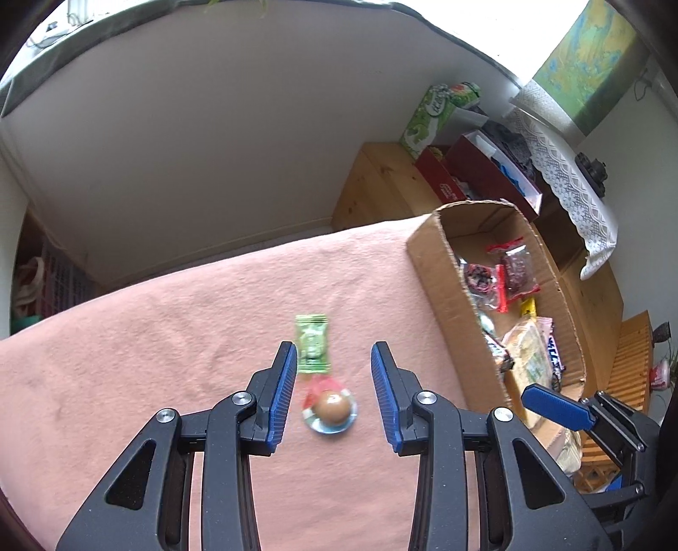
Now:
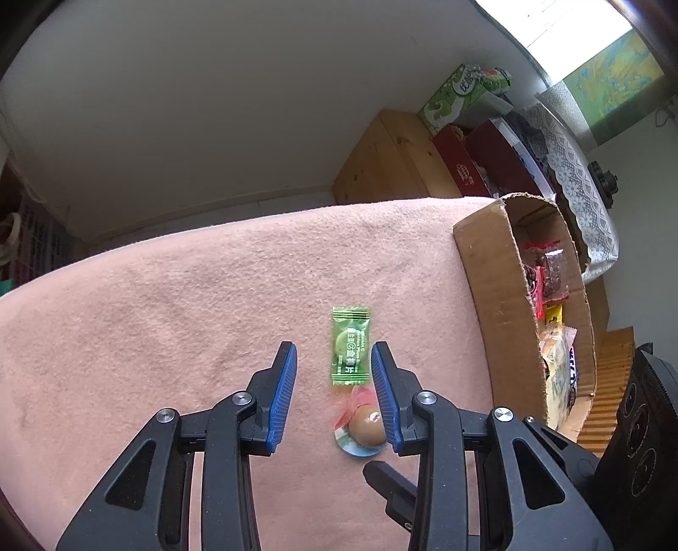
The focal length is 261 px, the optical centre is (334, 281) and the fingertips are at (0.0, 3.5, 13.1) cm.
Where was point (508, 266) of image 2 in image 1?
[446, 268]
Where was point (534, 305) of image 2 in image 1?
[493, 300]
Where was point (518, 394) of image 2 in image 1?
[479, 383]
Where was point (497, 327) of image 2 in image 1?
[450, 323]
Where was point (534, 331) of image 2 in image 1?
[477, 321]
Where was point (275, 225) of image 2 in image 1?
[252, 259]
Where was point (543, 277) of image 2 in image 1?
[506, 274]
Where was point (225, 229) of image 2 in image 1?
[217, 265]
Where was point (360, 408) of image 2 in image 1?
[324, 393]
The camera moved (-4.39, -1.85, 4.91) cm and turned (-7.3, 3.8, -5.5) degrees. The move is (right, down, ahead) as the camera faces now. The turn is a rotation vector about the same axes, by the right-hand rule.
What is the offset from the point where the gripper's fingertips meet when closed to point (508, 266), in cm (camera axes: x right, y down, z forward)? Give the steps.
Same point in image 1: (446, 268)
Lens distortion: too large to triangulate
Depth ≈ 15.9 cm
Right of the camera ≈ 12.7 cm
Down from the camera ≈ -1.1 cm
Offset = (right, down, depth) − fingertips = (12.7, -1.1, 15.9) − (0.0, 3.5, 13.1) = (12.7, -4.6, 2.8) cm
Would the fingertips close on that exact spot? no
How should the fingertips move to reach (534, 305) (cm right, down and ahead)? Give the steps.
Same point in image 1: (493, 300)
Lens distortion: too large to triangulate
Depth ≈ 20.4 cm
Right of the camera ≈ 20.1 cm
Down from the camera ≈ 2.3 cm
Offset = (right, down, depth) − fingertips = (20.1, 2.3, 20.4) − (0.0, 3.5, 13.1) = (20.1, -1.2, 7.3) cm
Would the fingertips close on that exact spot? no
